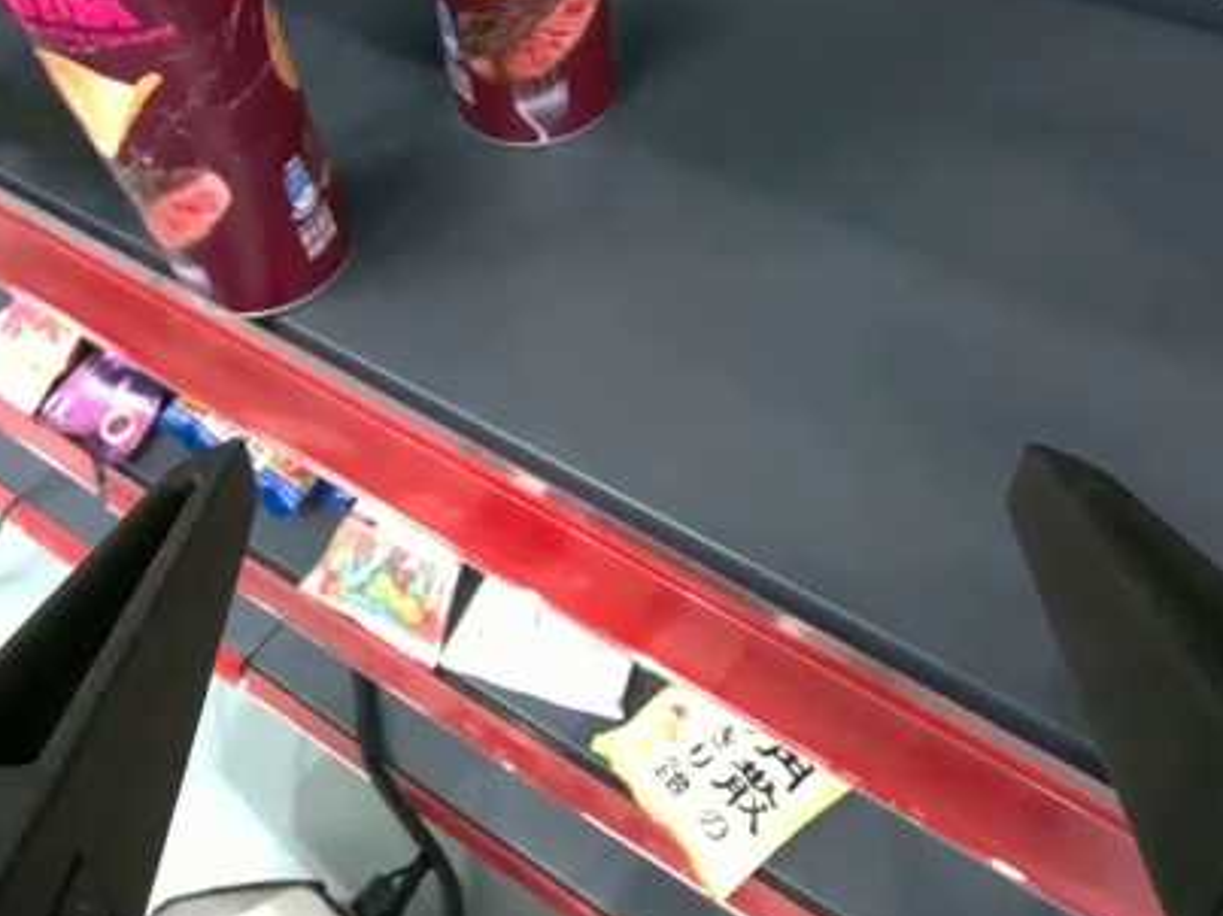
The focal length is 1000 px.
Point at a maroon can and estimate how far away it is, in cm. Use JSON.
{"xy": [153, 34], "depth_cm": 24.1}
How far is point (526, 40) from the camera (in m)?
0.335
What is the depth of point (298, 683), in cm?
117.5
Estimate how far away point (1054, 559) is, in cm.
11.3
